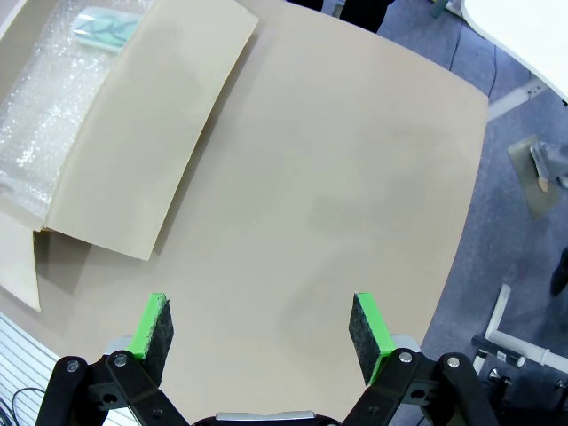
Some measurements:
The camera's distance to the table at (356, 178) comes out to 38.4 centimeters.
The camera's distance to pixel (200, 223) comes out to 37.2 centimeters.
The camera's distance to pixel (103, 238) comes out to 30.7 centimeters.
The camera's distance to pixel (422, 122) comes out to 39.4 centimeters.
